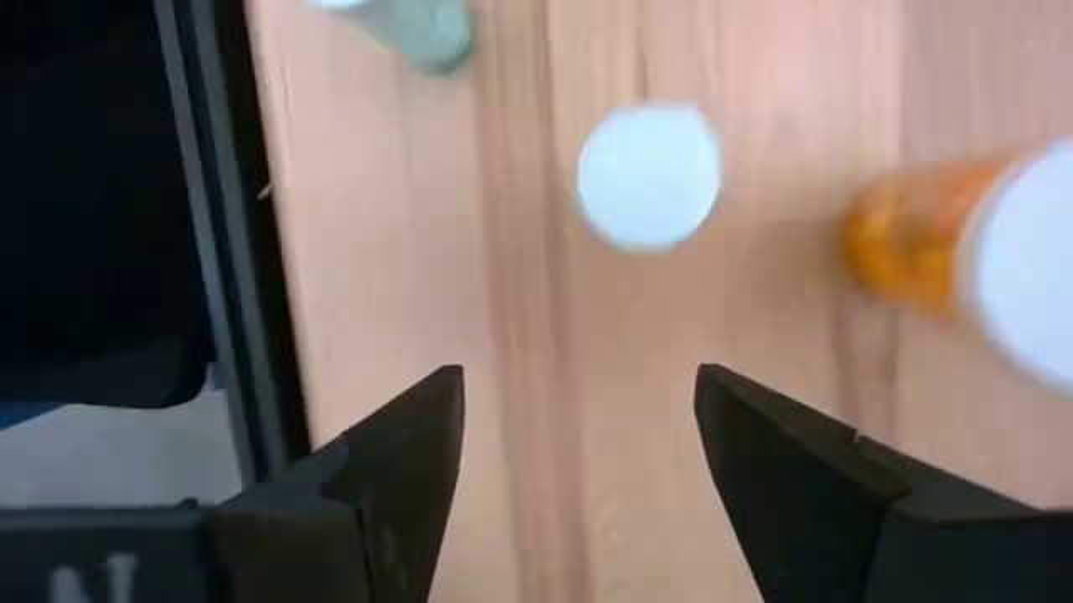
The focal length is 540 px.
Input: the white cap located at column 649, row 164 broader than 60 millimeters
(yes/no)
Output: no
